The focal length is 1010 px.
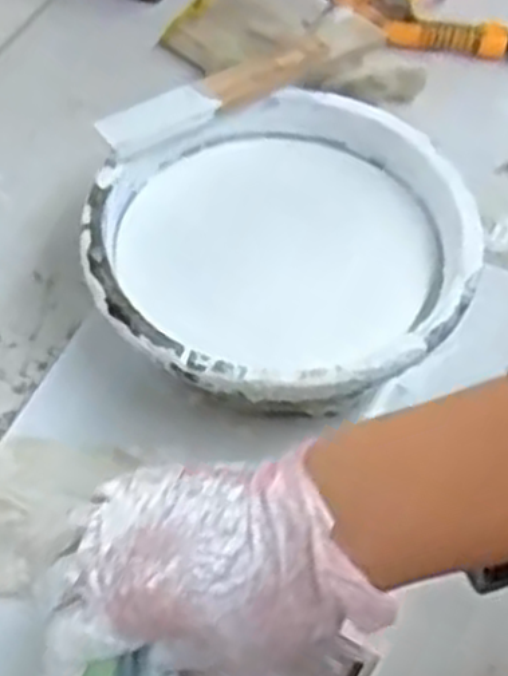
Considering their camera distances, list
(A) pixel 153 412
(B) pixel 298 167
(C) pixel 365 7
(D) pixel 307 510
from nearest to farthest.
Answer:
(D) pixel 307 510
(A) pixel 153 412
(B) pixel 298 167
(C) pixel 365 7

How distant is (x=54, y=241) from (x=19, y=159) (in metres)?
0.08

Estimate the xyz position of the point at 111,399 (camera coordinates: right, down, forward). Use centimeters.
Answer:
(-8.7, 3.8, 61.4)

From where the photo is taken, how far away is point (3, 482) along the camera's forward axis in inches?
21.81

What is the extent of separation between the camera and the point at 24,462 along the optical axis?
571 millimetres

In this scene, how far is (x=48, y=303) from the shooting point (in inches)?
26.08

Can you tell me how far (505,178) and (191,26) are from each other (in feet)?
0.86

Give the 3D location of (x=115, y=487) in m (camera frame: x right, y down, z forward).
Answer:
(-0.053, 0.057, 0.381)

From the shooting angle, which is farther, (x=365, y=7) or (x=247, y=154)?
(x=365, y=7)

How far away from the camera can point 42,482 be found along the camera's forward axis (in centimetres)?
56.0

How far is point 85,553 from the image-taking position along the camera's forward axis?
35.6 cm

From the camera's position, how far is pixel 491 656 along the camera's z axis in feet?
1.77

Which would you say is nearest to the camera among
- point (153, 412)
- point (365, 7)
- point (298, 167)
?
point (153, 412)

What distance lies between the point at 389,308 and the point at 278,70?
16.4 centimetres

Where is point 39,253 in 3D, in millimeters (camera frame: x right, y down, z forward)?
(-145, -57, 681)

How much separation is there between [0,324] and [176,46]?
284 millimetres

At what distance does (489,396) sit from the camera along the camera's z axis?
0.34 metres

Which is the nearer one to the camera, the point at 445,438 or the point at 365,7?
the point at 445,438

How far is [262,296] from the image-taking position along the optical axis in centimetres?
65.1

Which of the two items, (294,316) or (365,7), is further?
(365,7)

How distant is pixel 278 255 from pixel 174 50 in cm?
23.6

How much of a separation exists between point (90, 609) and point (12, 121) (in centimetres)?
49.5

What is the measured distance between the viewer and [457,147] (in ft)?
2.47
